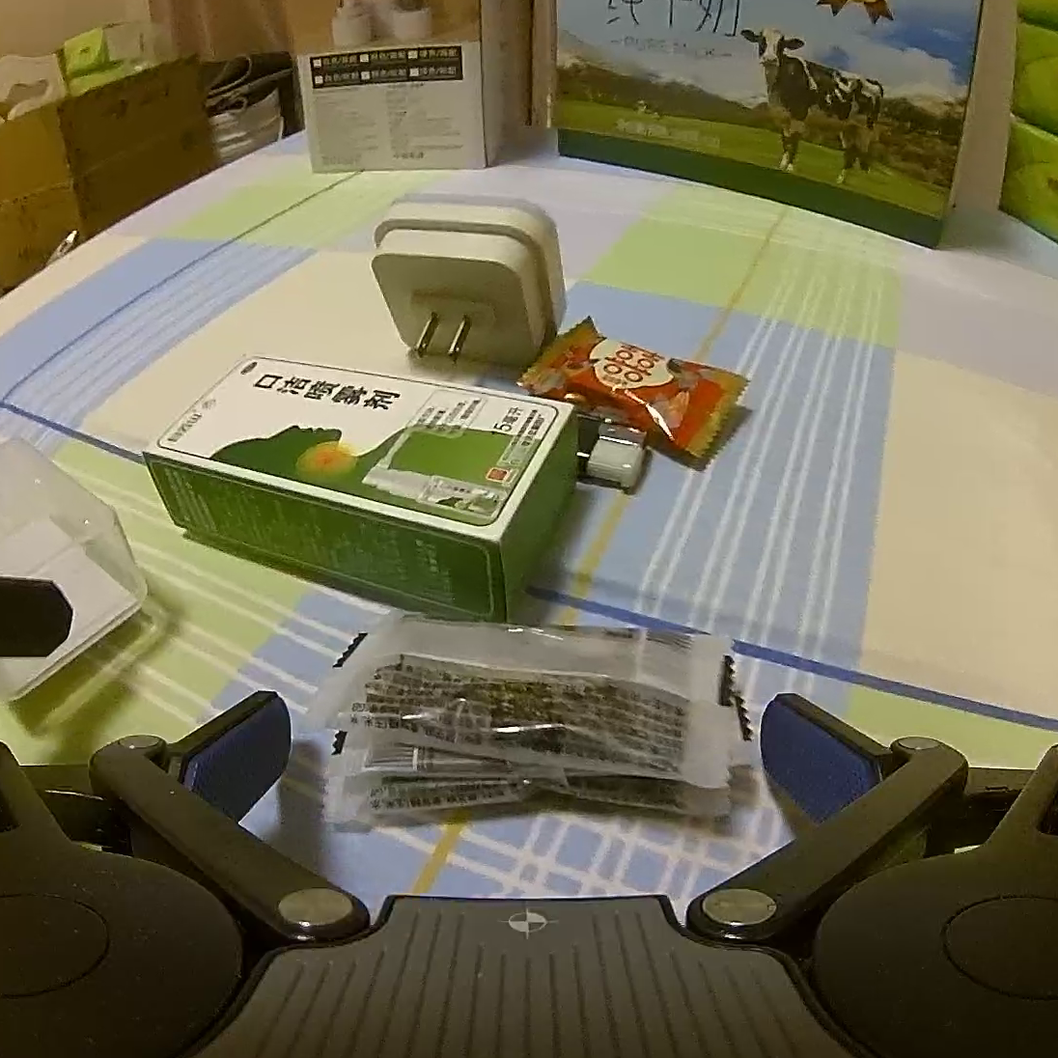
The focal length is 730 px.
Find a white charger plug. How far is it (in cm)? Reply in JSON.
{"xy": [466, 274], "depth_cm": 22.6}
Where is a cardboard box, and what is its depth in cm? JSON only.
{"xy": [771, 47], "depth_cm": 33.7}
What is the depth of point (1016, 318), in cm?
30.0
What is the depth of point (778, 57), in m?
0.339
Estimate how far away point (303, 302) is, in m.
0.313
